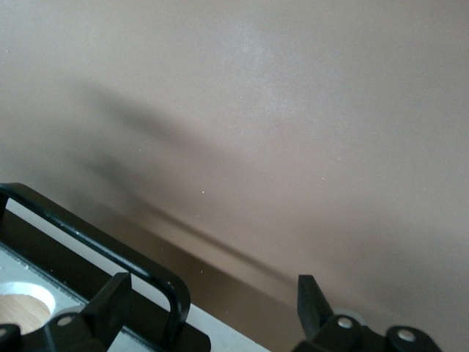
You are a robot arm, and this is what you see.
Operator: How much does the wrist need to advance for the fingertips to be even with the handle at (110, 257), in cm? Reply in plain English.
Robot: Roughly 1.1 cm.
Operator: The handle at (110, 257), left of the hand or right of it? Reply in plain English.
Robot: I'm going with left.
